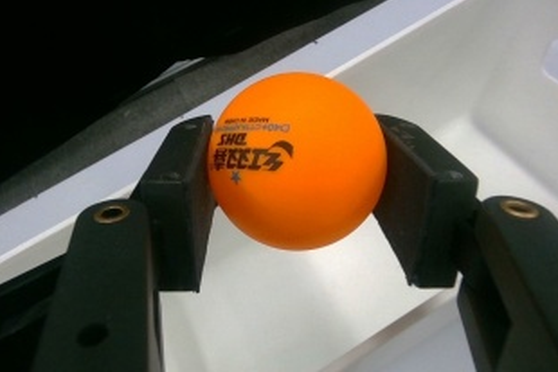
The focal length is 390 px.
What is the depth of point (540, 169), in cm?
21.2
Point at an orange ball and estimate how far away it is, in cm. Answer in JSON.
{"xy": [297, 150], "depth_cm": 8.0}
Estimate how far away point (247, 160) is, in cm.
8.1
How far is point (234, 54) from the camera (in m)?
1.352
